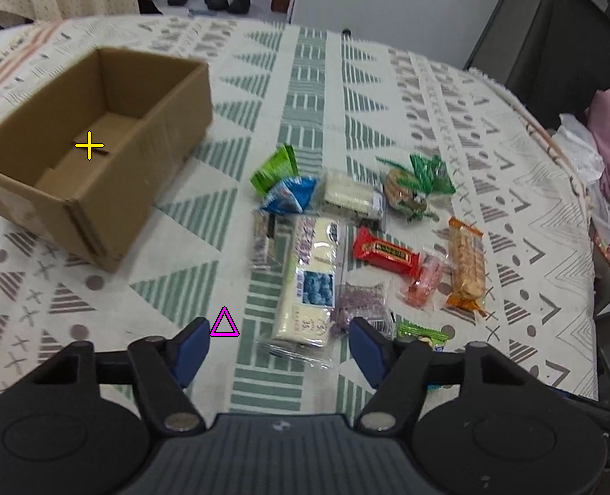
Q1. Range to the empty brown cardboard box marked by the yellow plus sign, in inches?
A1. 11.9 inches

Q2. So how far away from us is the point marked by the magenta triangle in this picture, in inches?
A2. 10.1 inches

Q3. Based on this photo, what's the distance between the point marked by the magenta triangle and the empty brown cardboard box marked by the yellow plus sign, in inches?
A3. 9.7 inches

